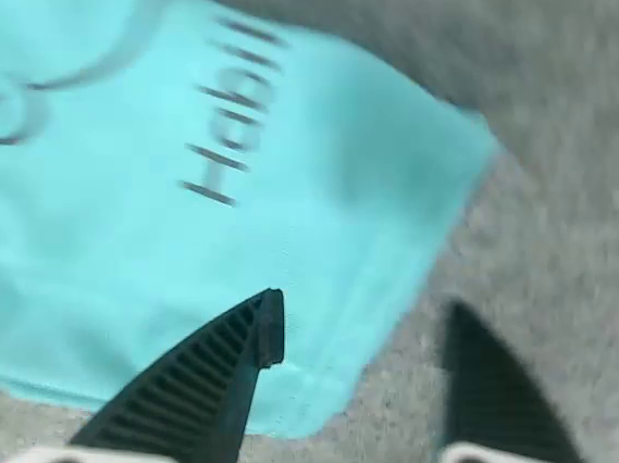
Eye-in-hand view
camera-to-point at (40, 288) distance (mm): 199
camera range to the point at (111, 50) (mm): 158
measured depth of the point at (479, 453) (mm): 77
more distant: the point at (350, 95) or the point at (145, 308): point at (145, 308)
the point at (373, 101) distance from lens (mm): 161
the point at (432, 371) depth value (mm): 212
